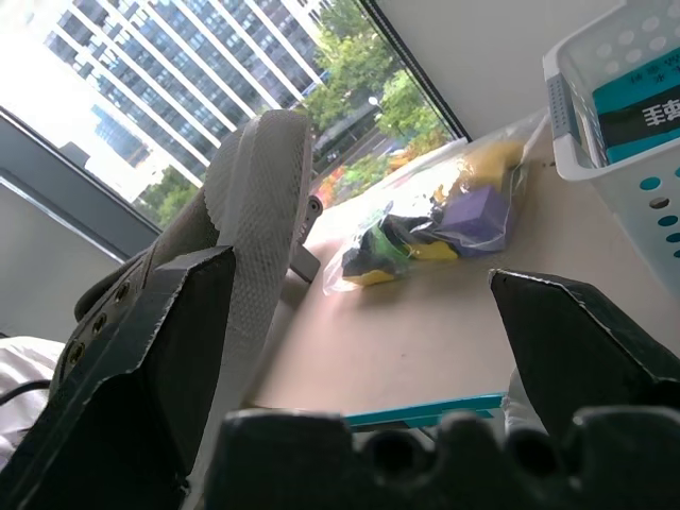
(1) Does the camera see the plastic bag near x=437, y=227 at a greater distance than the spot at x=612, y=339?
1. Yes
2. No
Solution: 1
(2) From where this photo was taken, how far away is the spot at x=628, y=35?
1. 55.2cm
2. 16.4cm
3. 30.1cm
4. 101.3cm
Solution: 3
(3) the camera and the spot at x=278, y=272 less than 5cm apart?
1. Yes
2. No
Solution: 2
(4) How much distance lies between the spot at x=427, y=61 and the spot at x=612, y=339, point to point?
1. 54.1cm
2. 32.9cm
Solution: 1
